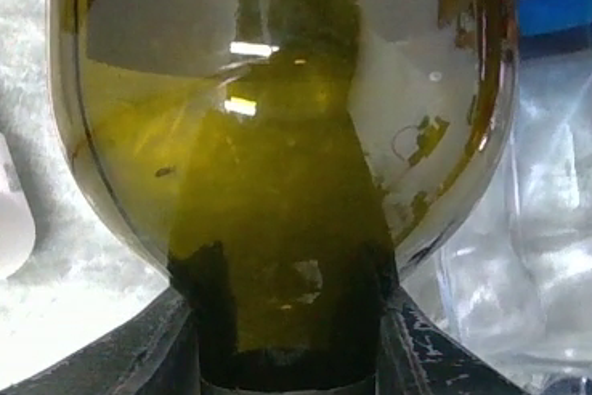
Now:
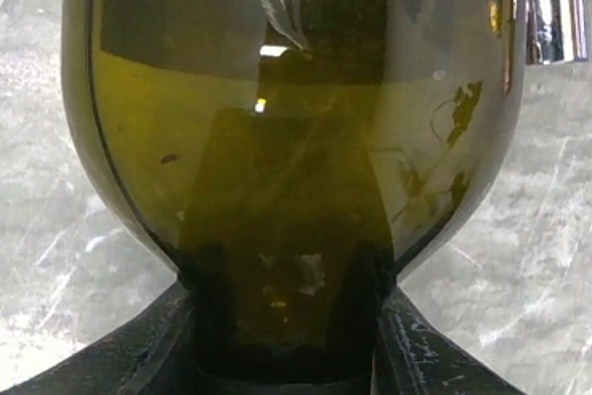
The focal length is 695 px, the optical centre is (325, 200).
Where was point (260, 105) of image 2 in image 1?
moved
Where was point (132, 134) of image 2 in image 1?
moved
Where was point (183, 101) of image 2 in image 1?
moved
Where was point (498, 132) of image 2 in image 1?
moved
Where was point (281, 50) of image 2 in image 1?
moved
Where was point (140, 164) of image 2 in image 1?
moved
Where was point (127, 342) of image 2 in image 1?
on the gripper
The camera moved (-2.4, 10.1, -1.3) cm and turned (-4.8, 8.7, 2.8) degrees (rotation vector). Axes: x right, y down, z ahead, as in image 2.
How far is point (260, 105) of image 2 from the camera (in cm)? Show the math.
Same point in image 1: it moved, so can't triangulate
Depth: about 9.3 cm
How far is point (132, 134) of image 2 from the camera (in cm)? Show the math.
Same point in image 1: it moved, so can't triangulate
Depth: about 9.7 cm
